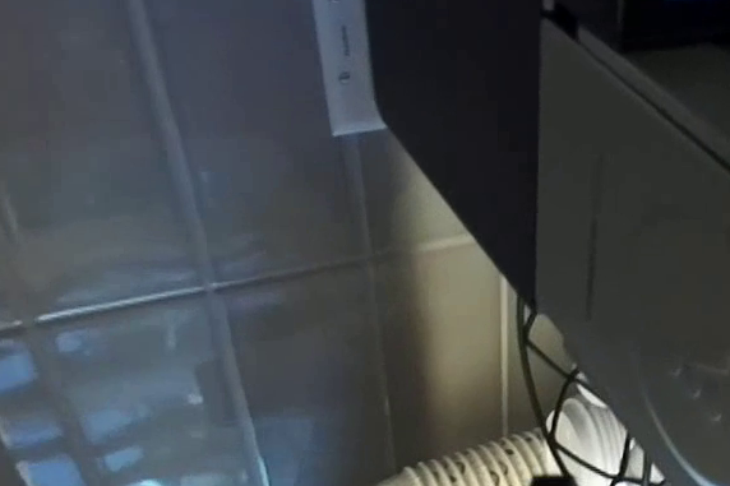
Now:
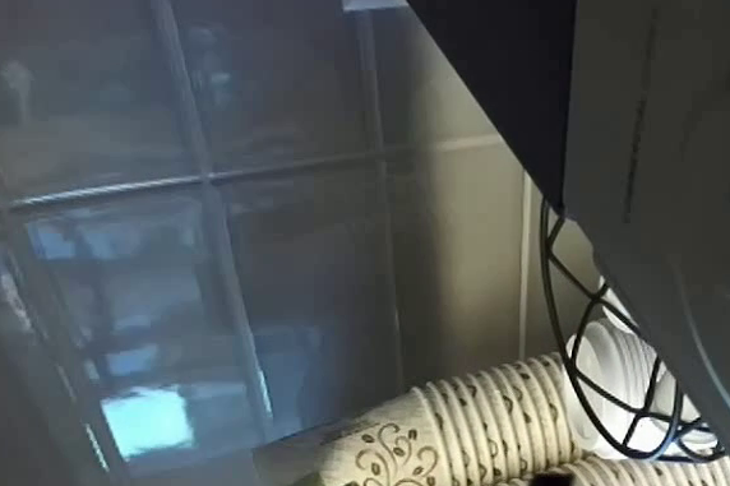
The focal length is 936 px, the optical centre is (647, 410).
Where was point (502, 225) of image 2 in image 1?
[482, 320]
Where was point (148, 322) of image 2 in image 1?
[156, 417]
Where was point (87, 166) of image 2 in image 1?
[104, 283]
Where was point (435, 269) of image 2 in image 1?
[421, 357]
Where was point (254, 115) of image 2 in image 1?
[254, 229]
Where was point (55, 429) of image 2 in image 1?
out of view
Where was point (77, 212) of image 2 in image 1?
[94, 324]
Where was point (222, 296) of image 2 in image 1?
[225, 393]
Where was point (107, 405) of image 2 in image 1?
out of view
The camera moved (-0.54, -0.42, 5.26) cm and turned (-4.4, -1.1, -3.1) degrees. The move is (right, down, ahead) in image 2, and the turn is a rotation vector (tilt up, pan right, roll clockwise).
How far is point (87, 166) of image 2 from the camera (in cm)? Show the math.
Same point in image 1: (104, 283)
Lens distortion: small
With the camera's turn undone = (104, 283) rotated by (4.4, 1.1, 3.1) degrees = (130, 182)
Shift in x = 130 - 87 = 43 px
Pixels from centre = 130 - 647 = -517 px
Depth = (focal length × move right - pixels from centre × move ahead) / shift = (936 × (-0.54) - (-517) × 5.26) / 43 = (-505.44 - (-2719.42)) / 43 = 2213.98 / 43 = 51.5 cm
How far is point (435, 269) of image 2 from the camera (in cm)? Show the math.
Same point in image 1: (421, 357)
Lens distortion: small
With the camera's turn undone = (421, 357) rotated by (4.4, 1.1, 3.1) degrees = (443, 273)
Shift in x = 443 - 435 = 8 px, too small to triangulate
Depth by eye ≈ 68.3 cm
